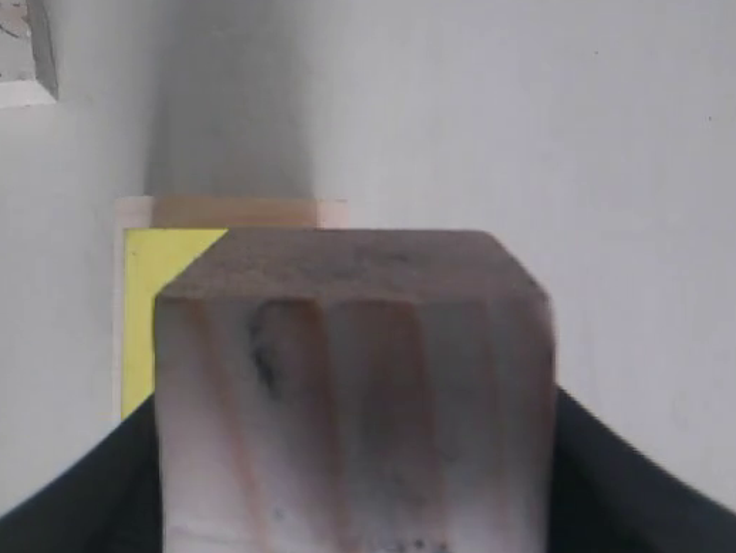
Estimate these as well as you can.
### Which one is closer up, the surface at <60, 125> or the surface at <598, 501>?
surface at <598, 501>

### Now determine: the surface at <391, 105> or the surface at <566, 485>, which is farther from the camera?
surface at <391, 105>

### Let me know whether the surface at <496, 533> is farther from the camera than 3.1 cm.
Yes.

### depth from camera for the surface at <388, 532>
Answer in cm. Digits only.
7.4

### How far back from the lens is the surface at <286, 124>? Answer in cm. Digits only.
33.1

